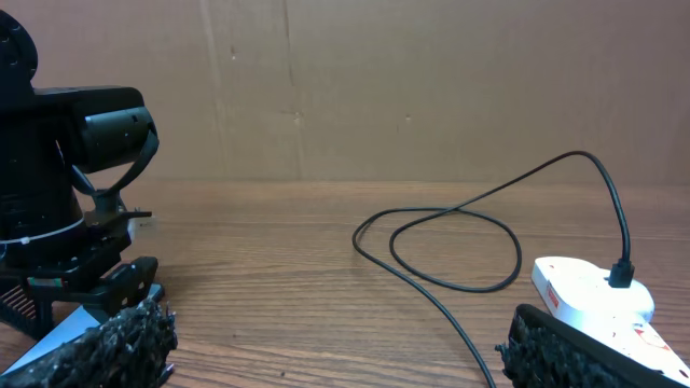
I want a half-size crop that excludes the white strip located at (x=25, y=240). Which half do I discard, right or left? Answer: Left
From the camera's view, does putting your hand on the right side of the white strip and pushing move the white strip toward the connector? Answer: No
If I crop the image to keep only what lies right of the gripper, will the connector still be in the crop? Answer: Yes
